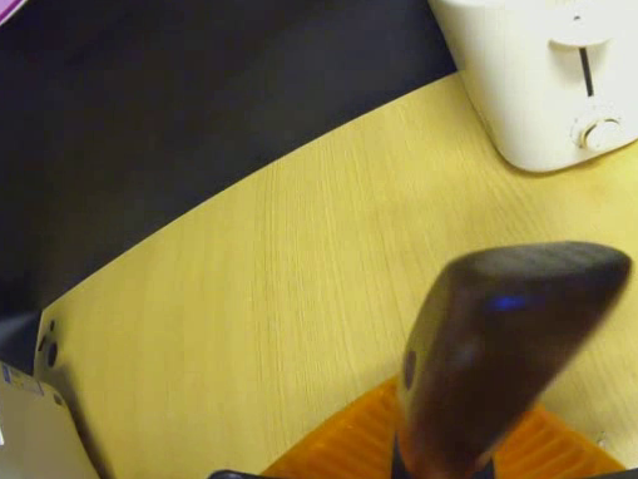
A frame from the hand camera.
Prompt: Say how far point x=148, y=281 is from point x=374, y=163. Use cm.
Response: 33.8

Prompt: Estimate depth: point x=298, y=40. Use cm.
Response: 32.4

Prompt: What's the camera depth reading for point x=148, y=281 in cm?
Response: 49.8

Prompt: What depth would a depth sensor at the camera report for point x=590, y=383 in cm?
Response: 17.5

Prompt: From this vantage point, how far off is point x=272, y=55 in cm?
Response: 33.2

